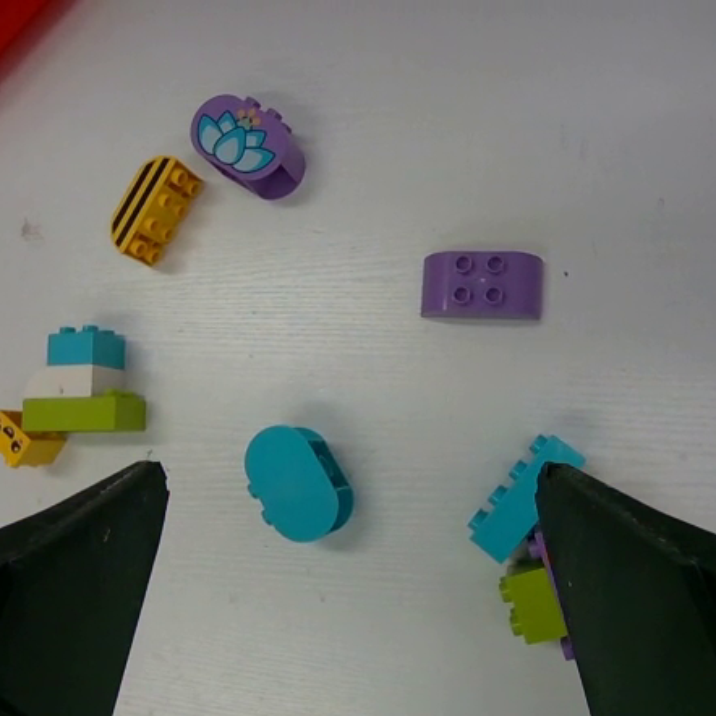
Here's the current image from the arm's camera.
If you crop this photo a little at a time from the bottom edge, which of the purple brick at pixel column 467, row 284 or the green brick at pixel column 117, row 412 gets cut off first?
The green brick.

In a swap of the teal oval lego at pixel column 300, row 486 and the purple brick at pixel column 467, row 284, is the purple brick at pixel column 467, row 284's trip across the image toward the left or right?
Left.

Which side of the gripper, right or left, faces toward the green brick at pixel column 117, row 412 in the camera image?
Left.

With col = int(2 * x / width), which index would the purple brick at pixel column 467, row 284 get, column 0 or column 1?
Column 1.

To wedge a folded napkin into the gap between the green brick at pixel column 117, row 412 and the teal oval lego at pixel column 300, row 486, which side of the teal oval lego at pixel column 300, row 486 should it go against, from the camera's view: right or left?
Left.

